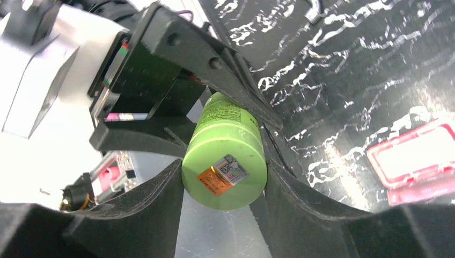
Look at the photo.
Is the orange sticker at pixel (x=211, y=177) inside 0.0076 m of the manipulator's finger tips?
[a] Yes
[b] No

[b]

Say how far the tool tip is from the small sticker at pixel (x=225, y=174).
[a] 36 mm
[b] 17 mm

[b]

